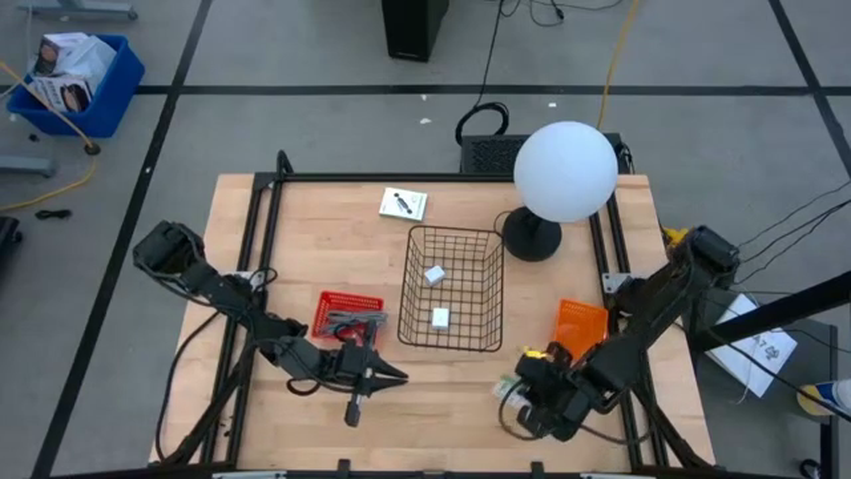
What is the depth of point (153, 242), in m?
0.669
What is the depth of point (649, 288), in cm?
83.1
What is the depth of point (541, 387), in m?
0.742
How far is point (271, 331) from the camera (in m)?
0.741
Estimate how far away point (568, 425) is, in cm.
63.3
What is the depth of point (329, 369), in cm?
73.1
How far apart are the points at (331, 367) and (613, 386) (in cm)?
45.5
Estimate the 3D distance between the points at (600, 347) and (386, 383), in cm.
36.1
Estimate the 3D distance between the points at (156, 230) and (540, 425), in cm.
71.7
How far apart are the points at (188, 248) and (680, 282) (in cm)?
78.0
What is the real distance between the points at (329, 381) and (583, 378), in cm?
42.3
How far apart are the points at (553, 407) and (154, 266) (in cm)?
66.1
